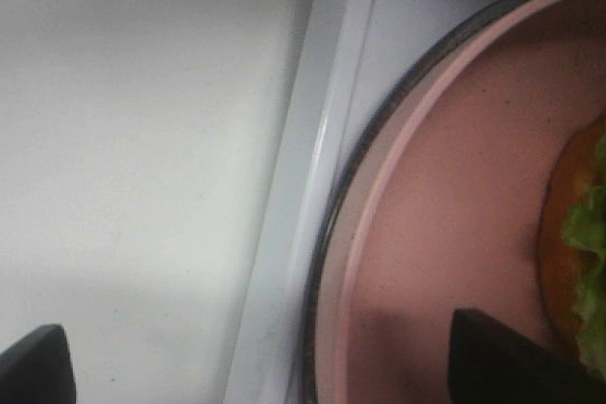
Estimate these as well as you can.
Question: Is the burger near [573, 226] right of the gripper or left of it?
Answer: Right, that's it.

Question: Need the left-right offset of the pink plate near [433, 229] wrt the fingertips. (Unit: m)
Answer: It comes to 0.056 m right.

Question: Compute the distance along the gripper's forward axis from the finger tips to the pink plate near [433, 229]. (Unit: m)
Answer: Something like 0.054 m.

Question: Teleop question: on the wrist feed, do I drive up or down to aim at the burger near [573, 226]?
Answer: Direction: up.

